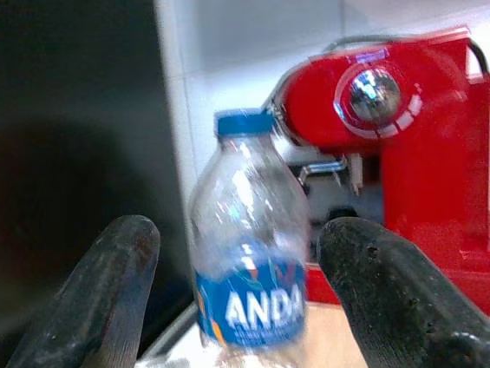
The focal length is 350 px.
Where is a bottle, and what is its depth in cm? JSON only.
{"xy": [250, 223], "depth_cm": 16.1}
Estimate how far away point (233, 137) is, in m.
0.169
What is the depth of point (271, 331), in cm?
16.2
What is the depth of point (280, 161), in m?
0.176
